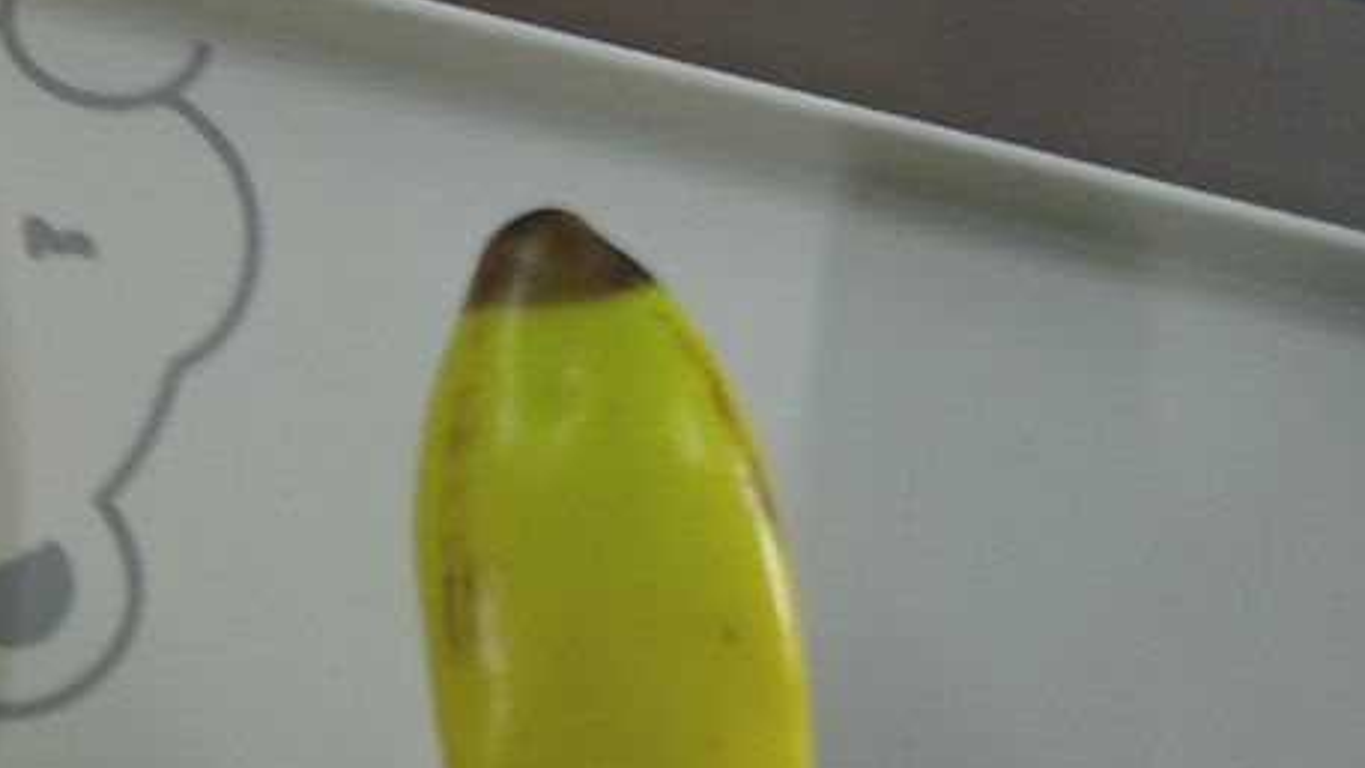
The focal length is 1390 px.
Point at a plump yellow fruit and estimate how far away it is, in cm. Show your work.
Location: (610, 602)
Edges: (421, 595), (783, 555)
Span in pixels = sqrt((783 - 421)^2 + (595 - 555)^2) = 364 px
Real span: about 3.4 cm
Distance = focal length * real span / span in pixels = 1390 * 3.4 / 364 = 13.0 cm
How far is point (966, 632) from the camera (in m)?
0.205
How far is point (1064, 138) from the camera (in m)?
0.216
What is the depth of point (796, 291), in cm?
20.9
